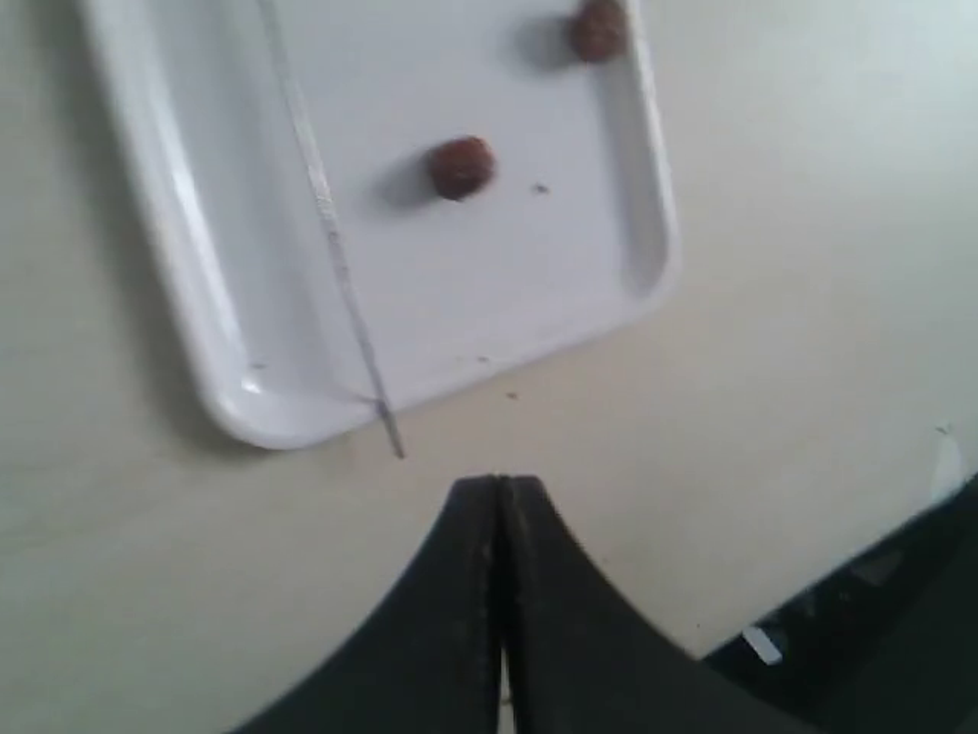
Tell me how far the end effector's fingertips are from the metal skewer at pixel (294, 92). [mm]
My estimate: 195 millimetres.
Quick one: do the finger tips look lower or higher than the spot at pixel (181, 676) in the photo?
In the photo, the finger tips appear higher than the spot at pixel (181, 676).
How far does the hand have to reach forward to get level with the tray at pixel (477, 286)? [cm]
About 18.0 centimetres.
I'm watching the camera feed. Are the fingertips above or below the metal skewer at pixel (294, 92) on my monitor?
In the shot, the fingertips are below the metal skewer at pixel (294, 92).
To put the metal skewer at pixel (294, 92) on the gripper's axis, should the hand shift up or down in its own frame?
It's up.
